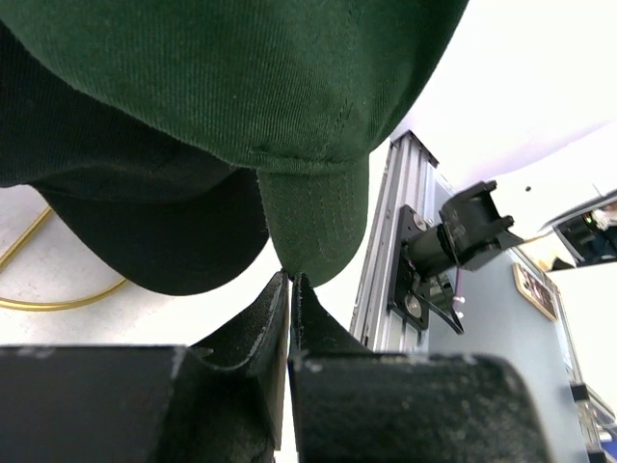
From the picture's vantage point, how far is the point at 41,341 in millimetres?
226

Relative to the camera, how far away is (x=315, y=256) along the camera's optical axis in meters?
0.14

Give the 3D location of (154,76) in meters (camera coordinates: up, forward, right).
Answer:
(0.029, 0.069, -0.028)

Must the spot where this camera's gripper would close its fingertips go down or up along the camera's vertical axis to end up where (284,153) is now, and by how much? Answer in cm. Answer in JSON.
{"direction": "up", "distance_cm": 3.8}

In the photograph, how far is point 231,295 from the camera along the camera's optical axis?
1.067 feet

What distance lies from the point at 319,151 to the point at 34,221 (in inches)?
9.43

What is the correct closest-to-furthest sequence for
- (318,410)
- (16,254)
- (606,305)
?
(318,410) → (16,254) → (606,305)

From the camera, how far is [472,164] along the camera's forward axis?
75.3 centimetres

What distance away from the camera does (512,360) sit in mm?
611

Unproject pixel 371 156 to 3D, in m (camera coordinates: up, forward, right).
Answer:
(0.127, 0.612, 0.105)

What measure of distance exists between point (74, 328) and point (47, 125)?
181 mm

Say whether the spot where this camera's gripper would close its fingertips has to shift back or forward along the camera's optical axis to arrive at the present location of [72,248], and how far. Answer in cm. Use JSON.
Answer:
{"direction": "forward", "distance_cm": 11.1}

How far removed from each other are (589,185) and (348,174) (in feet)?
1.20

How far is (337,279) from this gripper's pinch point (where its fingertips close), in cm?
27.8

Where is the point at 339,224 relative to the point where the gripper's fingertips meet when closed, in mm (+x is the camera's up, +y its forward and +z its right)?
(21, -11, 17)

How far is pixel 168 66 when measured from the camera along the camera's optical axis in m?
0.07

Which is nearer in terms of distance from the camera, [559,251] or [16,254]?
[16,254]

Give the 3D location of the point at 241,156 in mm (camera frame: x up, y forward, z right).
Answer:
(19, 89, -15)

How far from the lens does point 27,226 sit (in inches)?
9.77

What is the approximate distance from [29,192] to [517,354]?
69.8 centimetres

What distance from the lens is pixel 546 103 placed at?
2.100 ft

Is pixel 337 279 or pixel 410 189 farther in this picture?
pixel 410 189

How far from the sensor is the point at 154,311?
0.911 ft

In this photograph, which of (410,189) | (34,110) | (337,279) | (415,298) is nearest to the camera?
(34,110)

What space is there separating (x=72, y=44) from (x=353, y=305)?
15.05 inches

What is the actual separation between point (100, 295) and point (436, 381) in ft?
0.90
